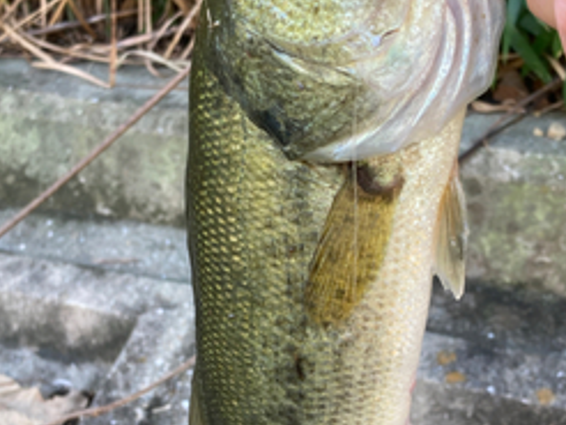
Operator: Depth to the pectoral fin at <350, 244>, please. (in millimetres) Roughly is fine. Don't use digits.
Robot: two hundred twenty millimetres
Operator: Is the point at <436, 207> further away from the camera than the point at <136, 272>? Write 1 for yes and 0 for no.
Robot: 0
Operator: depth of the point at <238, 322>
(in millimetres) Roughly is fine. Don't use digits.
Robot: two hundred thirty-nine millimetres
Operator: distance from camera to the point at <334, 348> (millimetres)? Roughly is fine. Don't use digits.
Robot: two hundred thirty-five millimetres
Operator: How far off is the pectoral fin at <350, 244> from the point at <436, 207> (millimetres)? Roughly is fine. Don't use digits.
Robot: twenty-four millimetres
